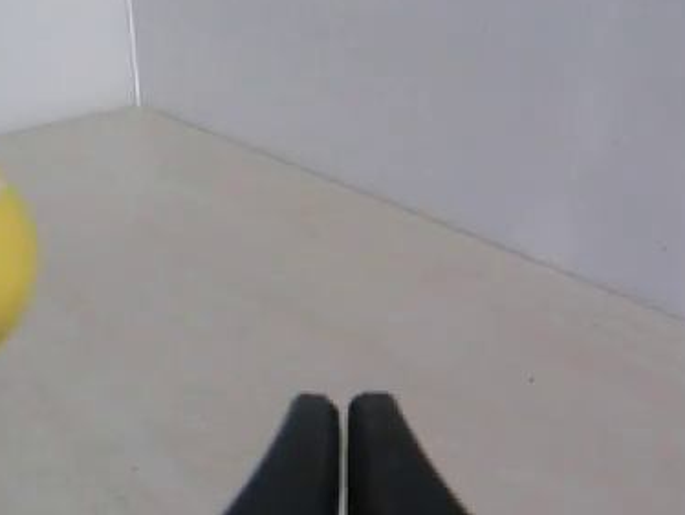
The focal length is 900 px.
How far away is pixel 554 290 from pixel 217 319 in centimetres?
24.6

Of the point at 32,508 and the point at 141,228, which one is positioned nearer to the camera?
the point at 32,508

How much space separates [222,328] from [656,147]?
1.027 ft

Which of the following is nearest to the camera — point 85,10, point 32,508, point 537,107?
point 32,508

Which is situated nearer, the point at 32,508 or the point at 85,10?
the point at 32,508

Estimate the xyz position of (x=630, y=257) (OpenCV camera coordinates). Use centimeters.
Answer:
(20.3, 0.0, 63.6)

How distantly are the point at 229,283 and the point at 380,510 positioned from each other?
59.2 cm

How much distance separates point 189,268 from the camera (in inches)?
27.33

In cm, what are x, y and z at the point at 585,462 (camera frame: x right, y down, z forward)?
(12.9, 10.8, 48.4)

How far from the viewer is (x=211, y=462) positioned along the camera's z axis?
484mm

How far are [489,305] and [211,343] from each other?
19.8 cm

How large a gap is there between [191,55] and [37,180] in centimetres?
20.6

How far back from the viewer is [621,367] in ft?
1.86

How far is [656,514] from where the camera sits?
0.45m

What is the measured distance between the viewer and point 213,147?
939 mm

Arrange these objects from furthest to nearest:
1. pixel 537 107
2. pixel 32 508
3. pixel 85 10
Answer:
1. pixel 85 10
2. pixel 537 107
3. pixel 32 508

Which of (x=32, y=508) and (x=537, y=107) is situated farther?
(x=537, y=107)

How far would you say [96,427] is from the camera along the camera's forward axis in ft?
1.68

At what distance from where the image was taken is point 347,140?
80.9 centimetres

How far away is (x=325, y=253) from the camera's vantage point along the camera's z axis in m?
0.72

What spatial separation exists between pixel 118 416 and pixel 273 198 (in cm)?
33.5

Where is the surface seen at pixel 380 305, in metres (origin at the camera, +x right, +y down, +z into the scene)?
(0.027, 0.034, 0.642)

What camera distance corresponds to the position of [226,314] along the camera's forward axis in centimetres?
63.1
